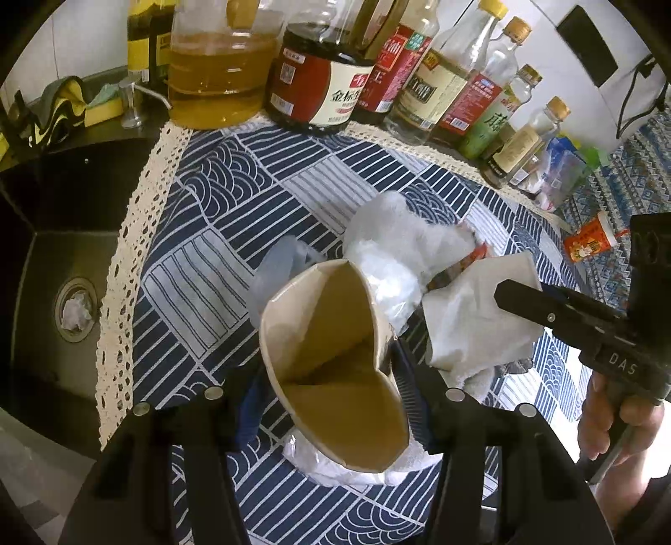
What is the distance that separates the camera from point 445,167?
0.32 meters

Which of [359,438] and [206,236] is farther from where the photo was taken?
[206,236]

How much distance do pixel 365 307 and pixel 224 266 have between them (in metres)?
0.12

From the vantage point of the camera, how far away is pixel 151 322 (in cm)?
13.9

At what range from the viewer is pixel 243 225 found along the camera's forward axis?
19.0 cm

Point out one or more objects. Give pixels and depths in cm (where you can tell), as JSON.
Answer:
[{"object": "brown paper bag", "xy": [335, 335], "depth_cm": 11.5}, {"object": "sink", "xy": [63, 268]}]

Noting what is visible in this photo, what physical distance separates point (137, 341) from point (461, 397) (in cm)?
18.3

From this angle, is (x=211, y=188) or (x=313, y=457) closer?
(x=313, y=457)

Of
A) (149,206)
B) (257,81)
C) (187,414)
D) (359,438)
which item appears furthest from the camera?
(257,81)

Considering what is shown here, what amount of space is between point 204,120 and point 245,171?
85 millimetres

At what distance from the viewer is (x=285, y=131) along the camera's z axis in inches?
9.61

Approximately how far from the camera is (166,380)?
132 millimetres

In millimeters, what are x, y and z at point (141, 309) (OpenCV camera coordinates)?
(-132, 20, 138)

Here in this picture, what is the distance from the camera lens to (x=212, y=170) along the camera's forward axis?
0.639 feet

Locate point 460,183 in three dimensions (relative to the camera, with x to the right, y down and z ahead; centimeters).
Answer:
(17.3, -13.5, 31.6)

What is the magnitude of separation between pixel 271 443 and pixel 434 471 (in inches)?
5.47

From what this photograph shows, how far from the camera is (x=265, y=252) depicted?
0.19 m

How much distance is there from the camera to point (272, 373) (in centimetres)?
8.6
